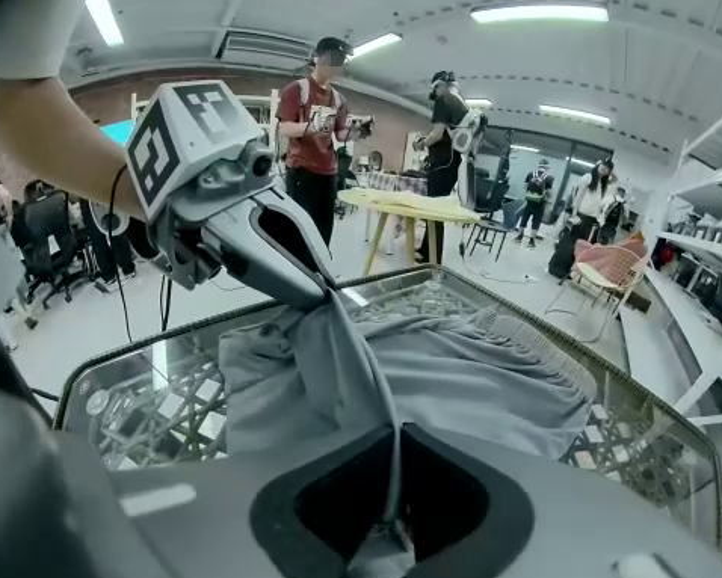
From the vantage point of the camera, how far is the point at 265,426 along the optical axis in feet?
0.492

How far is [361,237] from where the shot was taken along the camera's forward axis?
2.992 m

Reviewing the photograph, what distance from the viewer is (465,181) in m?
1.772

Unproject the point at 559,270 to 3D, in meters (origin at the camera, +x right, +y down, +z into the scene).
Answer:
(2.551, -0.301, 2.303)

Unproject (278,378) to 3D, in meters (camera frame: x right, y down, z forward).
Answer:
(-0.068, 0.070, 0.175)

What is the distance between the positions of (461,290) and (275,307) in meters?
0.305

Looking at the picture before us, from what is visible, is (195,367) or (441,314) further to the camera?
(441,314)

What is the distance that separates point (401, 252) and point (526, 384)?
2.470 metres

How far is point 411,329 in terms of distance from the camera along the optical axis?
9.98 inches

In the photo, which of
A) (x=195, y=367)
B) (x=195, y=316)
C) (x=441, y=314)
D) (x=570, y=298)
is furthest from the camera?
(x=570, y=298)

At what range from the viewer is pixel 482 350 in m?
0.205

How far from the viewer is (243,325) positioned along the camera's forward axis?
27.4cm

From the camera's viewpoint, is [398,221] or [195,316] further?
[398,221]

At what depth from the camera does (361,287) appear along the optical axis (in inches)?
14.57

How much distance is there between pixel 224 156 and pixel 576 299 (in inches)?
114.79

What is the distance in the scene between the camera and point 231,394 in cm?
16.7

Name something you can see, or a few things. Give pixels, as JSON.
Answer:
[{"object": "grey pants", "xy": [478, 368]}]

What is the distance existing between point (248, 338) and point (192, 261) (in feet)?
0.301
